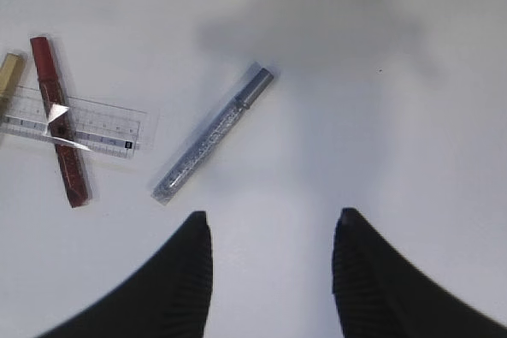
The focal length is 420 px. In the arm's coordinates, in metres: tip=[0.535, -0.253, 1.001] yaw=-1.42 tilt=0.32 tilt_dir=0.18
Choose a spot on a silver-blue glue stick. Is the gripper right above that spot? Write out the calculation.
Silver-blue glue stick: pixel (215, 133)
Where the gripper would land: (267, 137)
Error right in the picture ≈ -0.040 m
Error up in the picture ≈ 0.004 m
Picture right, in the arm's axes = (cos(yaw), sin(yaw)) = (cos(-1.42), sin(-1.42)) = (0.150, -0.989)
Picture up, in the arm's axes = (-sin(yaw), cos(yaw)) = (0.989, 0.150)
Move = error right × picture right + error up × picture up = -0.040 × (0.150, -0.989) + 0.004 × (0.989, 0.150) = (-0.002, 0.040) m
Target = tip + move = (0.535, -0.253) + (-0.002, 0.040) = (0.533, -0.213) m
Distance to move = √((-0.002)² + 0.040²) = 0.040 m
Lined up (within 0.02 m)? 0.040 ≥ 0.02, so no
